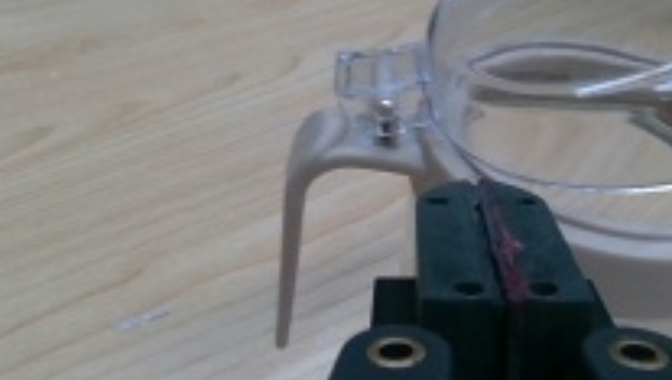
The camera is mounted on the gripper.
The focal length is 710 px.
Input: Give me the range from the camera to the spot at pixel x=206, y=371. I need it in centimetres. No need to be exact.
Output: approximately 21 centimetres
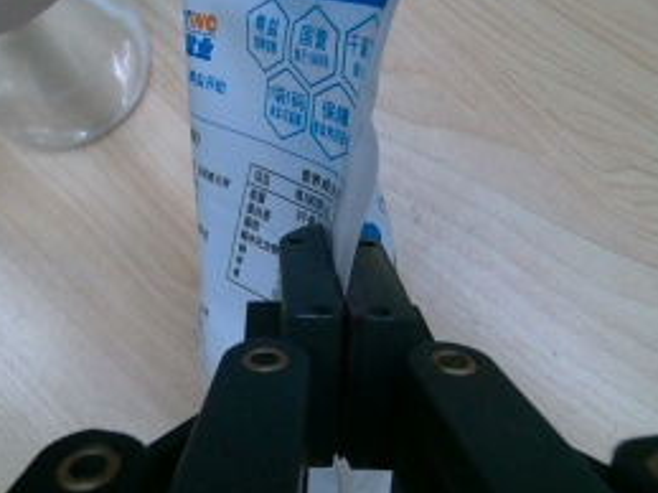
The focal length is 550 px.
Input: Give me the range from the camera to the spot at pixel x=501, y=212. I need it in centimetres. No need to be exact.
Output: approximately 23 centimetres
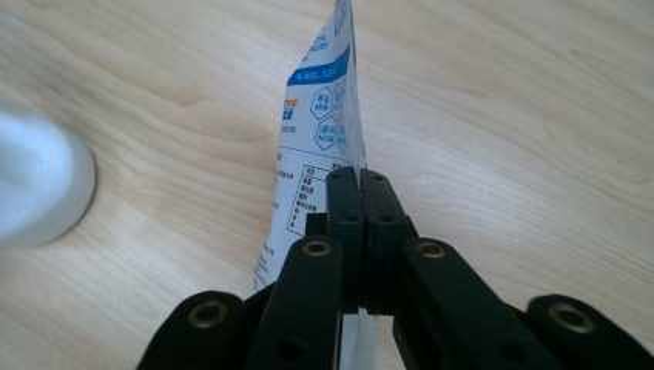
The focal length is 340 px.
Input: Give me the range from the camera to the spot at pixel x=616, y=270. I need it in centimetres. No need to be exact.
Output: approximately 21 centimetres
